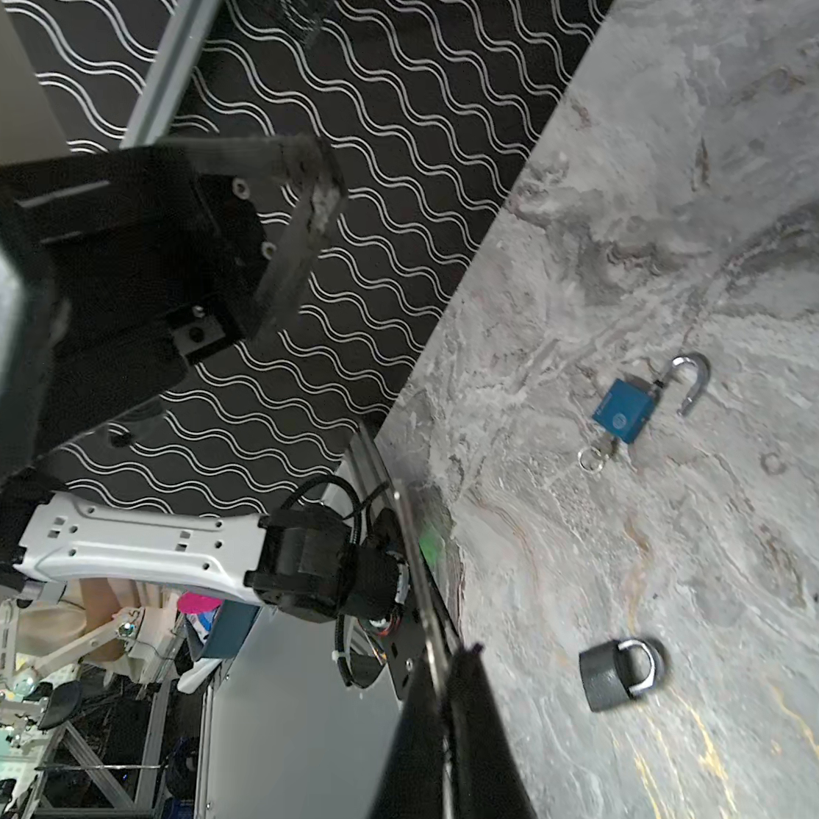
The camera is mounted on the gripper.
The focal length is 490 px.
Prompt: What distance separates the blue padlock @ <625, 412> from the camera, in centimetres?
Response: Somewhere near 35.1 centimetres.

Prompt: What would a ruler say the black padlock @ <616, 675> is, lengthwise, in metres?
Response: Roughly 0.053 metres.

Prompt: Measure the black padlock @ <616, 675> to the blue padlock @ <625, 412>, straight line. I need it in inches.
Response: It's about 6.2 inches.

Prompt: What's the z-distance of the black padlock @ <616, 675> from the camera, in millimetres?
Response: Somewhere near 287 millimetres.

